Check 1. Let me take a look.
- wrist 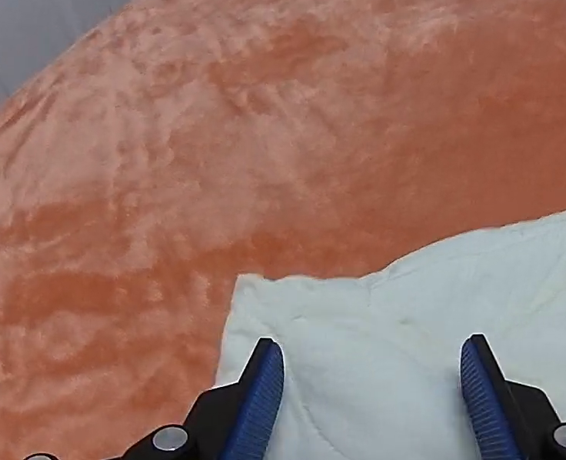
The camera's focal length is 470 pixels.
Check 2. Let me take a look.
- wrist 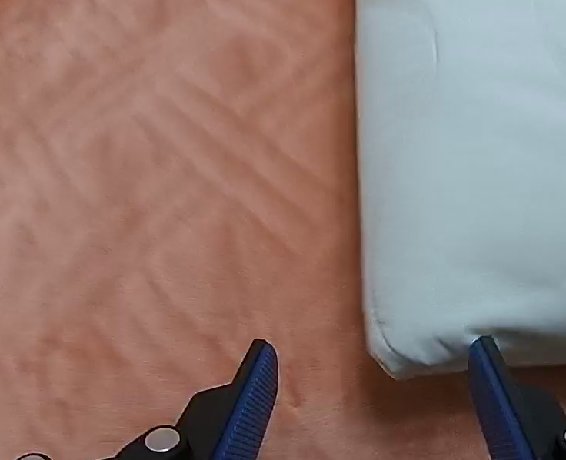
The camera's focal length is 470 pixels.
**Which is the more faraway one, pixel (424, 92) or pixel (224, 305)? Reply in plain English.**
Pixel (224, 305) is the farther one.

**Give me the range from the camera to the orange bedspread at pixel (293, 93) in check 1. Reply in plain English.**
27.1 centimeters from the camera.

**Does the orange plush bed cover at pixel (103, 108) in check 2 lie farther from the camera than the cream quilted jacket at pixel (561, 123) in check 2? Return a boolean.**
True

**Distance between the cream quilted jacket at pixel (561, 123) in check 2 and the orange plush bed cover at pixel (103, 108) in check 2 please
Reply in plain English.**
Just about 23.7 centimeters.

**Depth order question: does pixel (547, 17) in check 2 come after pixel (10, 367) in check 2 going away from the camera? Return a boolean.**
False

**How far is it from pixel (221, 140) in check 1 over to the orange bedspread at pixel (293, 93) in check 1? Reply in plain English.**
roughly 5.3 centimeters

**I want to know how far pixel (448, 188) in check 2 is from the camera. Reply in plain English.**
The depth is 12.7 centimeters.

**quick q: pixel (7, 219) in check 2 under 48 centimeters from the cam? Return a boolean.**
True

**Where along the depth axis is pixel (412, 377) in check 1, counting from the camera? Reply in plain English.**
I'd say 12.7 centimeters.

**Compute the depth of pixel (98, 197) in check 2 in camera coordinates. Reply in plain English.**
That's 23.2 centimeters.

